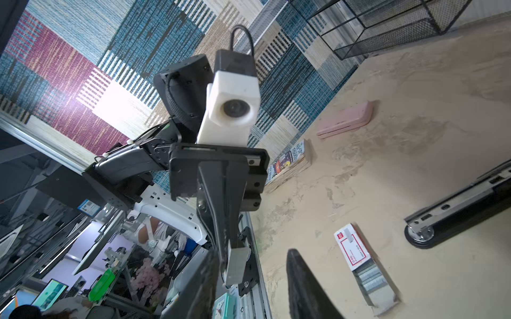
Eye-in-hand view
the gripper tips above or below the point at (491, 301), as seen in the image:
above
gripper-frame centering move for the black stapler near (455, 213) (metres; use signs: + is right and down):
[0.263, 0.076]
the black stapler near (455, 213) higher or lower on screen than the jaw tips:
higher
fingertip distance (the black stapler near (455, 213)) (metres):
0.296
